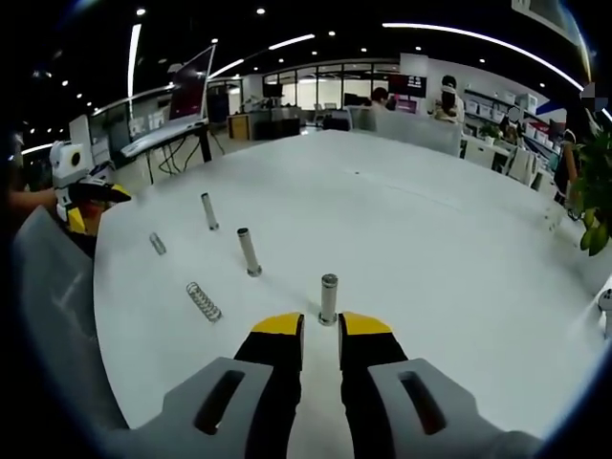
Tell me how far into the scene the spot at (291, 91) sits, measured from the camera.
The spot at (291, 91) sits about 525 centimeters away.
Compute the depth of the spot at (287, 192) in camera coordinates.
About 39 centimeters.
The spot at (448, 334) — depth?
The depth is 14 centimeters.
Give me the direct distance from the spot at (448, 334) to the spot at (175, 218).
Around 44 centimeters, point to point.
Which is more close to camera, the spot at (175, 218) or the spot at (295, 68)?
The spot at (175, 218) is in front.
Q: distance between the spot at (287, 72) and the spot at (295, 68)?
They're about 29 centimeters apart.
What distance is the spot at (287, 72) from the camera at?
493 centimeters from the camera.
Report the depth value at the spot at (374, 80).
447 centimeters or so.
